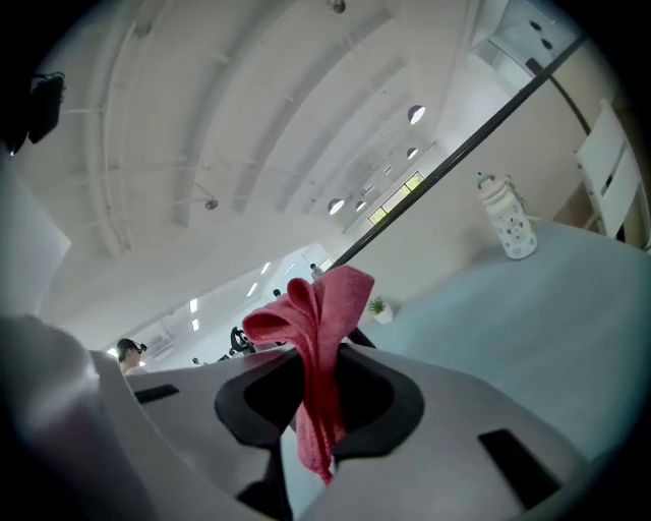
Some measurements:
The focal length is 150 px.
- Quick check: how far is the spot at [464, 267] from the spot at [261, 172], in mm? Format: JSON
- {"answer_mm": 3882}
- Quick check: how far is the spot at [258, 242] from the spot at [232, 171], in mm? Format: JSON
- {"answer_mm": 1691}
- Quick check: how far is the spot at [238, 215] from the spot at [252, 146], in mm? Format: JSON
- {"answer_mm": 1690}
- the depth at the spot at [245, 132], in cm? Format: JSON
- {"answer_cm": 200.1}
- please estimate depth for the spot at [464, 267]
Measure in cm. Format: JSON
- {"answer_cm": 35.3}
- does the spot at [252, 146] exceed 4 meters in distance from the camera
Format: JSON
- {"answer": false}
